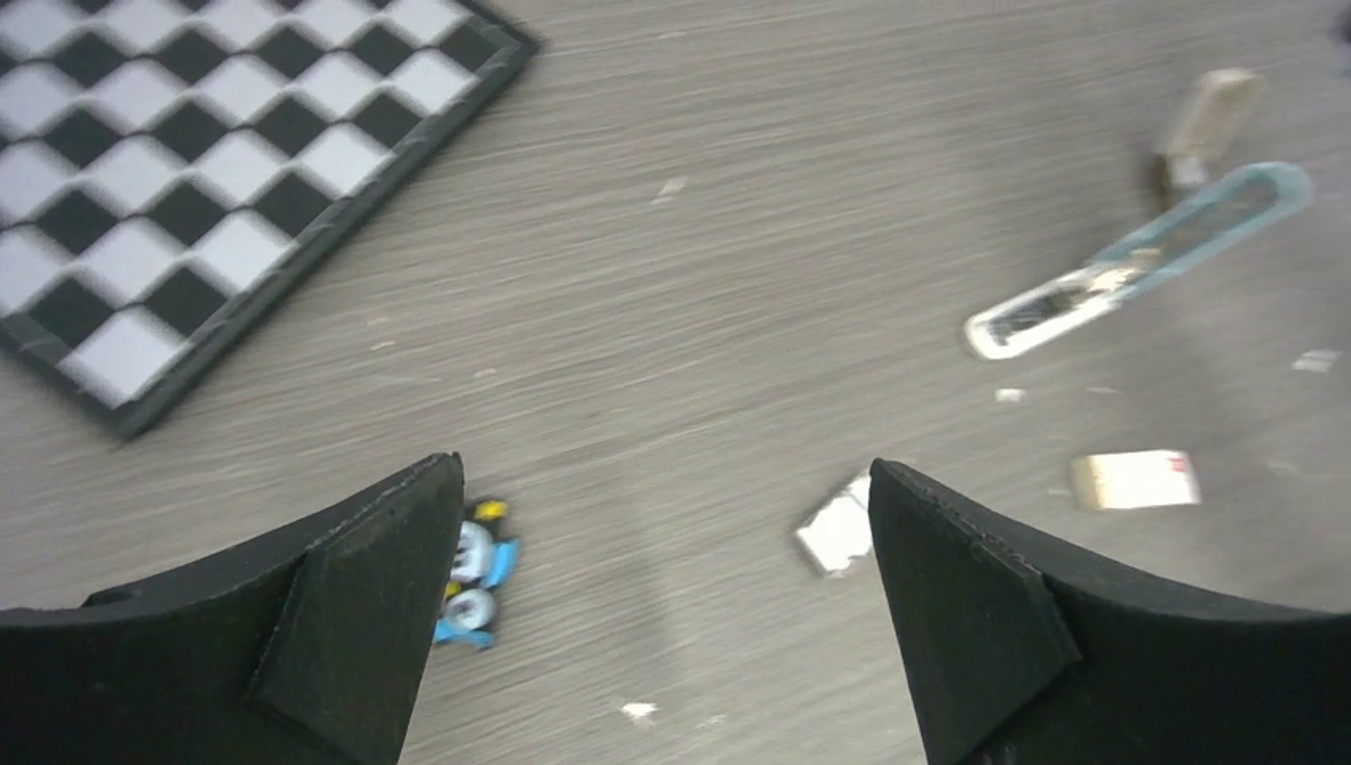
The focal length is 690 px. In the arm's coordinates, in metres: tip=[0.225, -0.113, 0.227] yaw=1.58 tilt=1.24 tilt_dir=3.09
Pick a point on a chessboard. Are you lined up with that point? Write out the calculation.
Chessboard: pixel (217, 123)
Where the gripper would land, going straight down: (592, 568)
Error right in the picture ≈ -0.214 m
Error up in the picture ≈ 0.224 m
Picture right, in the arm's axes = (cos(yaw), sin(yaw)) = (cos(1.58), sin(1.58)) = (-0.009, 1.000)
Picture up, in the arm's axes = (-sin(yaw), cos(yaw)) = (-1.000, -0.009)
Move = error right × picture right + error up × picture up = -0.214 × (-0.009, 1.000) + 0.224 × (-1.000, -0.009) = (-0.222, -0.216) m
Target = tip + move = (0.225, -0.113) + (-0.222, -0.216) = (0.003, -0.329) m
Length of the move = √((-0.222)² + (-0.216)²) = 0.310 m
Lined up (within 0.02 m)? 0.310 ≥ 0.02, so no
